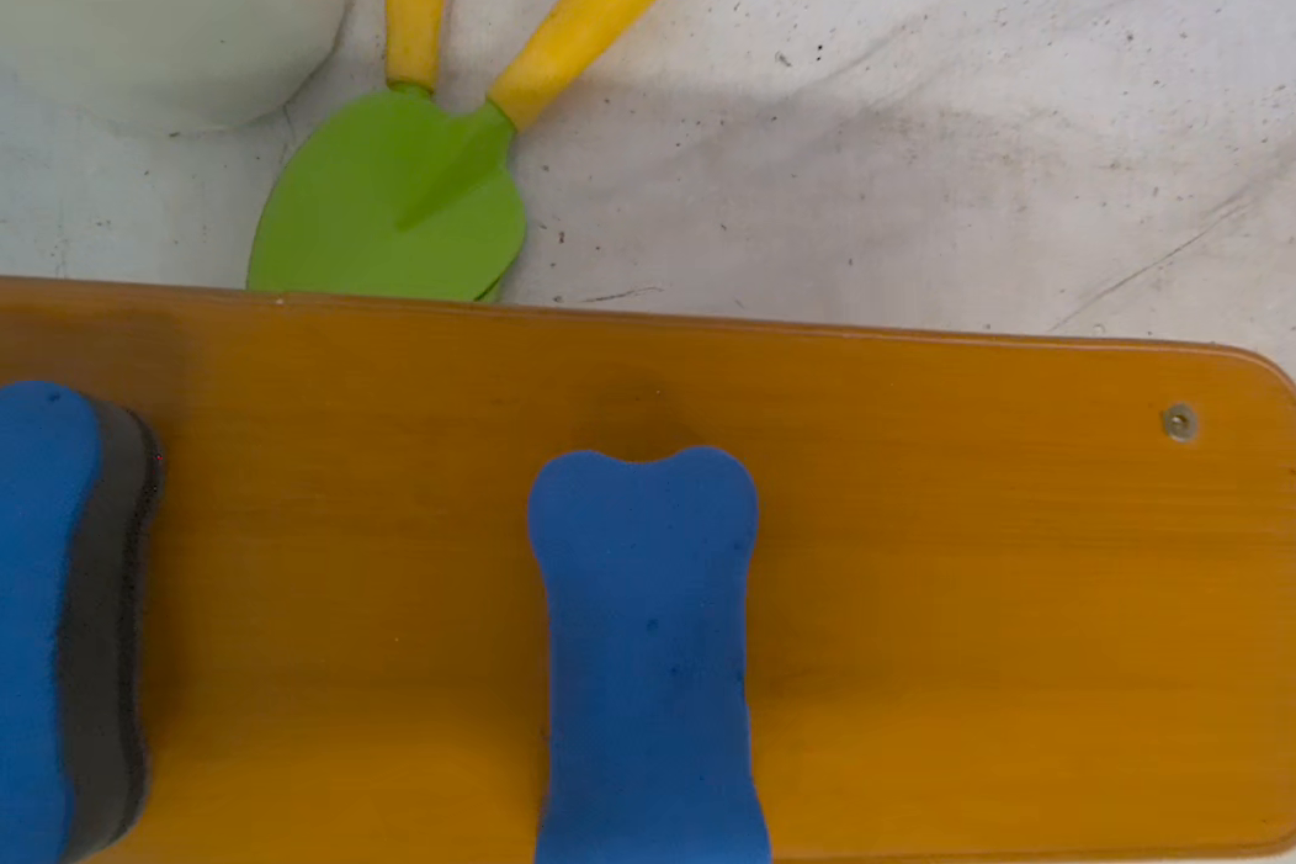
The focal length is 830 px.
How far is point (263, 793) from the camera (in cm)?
14.1
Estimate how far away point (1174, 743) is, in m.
0.164
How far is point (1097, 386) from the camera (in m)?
0.171
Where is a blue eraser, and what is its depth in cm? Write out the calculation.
Location: (653, 836)
Opposite edges: (550, 694), (744, 688)
Size in pixels = √((744 − 550)² + (694 − 688)²) = 194 px
Physical size ≈ 3.0 cm
Depth = focal length × physical size ÷ size in pixels = 830 × 3.0 ÷ 194 = 12.8 cm
